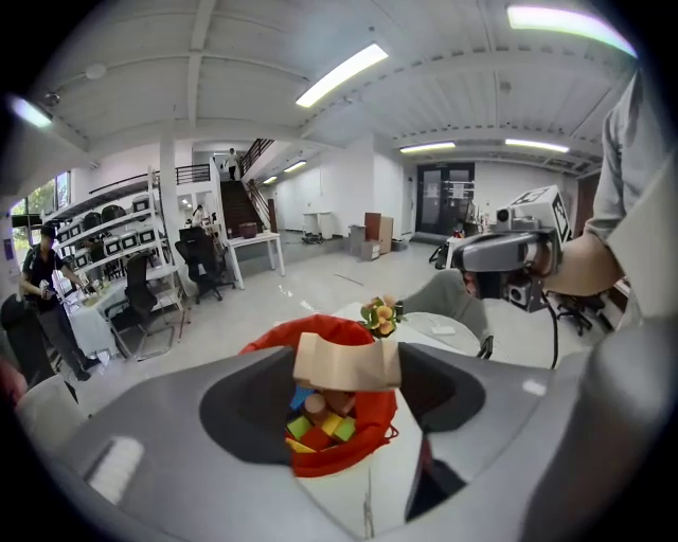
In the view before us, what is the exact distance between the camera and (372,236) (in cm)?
358.0

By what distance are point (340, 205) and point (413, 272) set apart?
99.76 inches

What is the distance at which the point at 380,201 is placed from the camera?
3541mm

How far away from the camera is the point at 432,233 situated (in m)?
4.87

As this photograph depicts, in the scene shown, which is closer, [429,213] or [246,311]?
[246,311]

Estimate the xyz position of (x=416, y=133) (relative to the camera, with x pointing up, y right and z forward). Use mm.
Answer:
(3026, 1652, 2755)

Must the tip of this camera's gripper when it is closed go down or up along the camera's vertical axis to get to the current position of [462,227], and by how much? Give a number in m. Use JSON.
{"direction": "up", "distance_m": 0.609}

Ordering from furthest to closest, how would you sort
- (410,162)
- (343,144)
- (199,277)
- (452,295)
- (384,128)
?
(410,162)
(343,144)
(384,128)
(199,277)
(452,295)

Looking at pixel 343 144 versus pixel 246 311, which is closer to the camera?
pixel 246 311

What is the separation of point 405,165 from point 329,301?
14.117ft

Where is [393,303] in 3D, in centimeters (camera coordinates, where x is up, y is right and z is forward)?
(-8.5, 11.9, 36.4)

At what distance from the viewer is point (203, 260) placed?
1734 millimetres

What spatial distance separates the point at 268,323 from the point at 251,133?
3.19 m

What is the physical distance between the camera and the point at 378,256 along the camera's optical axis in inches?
145.25

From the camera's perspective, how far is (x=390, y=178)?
3567 mm

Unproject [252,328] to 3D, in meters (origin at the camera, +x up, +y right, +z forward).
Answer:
(-0.670, -0.995, 1.543)

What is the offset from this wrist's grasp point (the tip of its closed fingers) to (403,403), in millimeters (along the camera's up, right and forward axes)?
(-219, 111, 138)

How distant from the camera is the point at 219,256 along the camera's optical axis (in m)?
2.05

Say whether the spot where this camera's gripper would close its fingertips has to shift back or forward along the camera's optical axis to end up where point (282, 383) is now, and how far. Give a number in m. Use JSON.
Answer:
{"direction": "back", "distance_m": 0.046}

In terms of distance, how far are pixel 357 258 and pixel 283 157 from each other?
11.914 ft

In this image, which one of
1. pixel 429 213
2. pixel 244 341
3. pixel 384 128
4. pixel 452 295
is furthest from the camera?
pixel 429 213

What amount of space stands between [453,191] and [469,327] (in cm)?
503.3

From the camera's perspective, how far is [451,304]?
777mm

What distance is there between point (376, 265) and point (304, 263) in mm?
1549

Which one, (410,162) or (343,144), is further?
(410,162)

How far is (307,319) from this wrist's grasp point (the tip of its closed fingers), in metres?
0.14

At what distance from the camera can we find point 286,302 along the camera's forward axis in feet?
6.66
